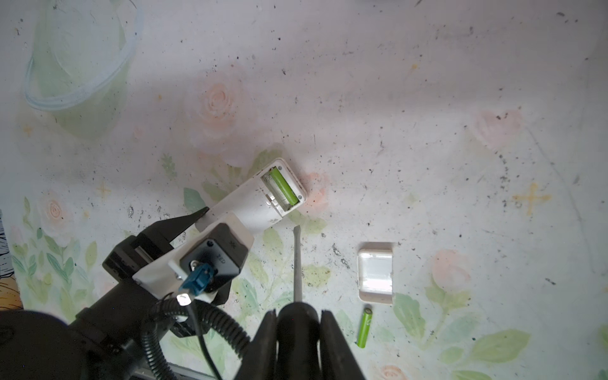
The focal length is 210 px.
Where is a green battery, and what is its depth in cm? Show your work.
Location: (366, 318)
Edges: (360, 347), (368, 307)
Size in pixels = √((368 - 360)² + (347 - 307)²) = 41 px
Actual size ≈ 4.7 cm
Distance from the camera = focal length × actual size / size in pixels = 210 × 4.7 / 41 = 24.1 cm
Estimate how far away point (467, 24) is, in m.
0.180
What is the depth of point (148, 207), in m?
0.316
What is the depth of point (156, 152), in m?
0.295
